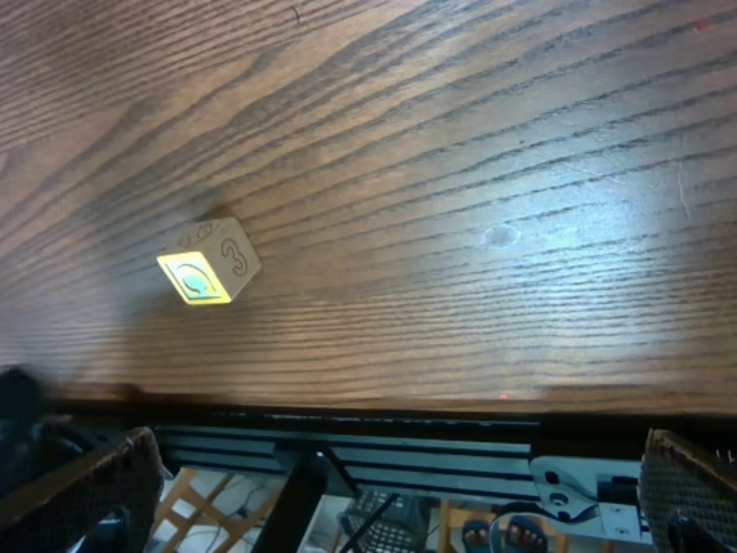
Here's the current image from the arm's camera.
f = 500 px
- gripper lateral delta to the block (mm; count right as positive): -86
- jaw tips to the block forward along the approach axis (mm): 134
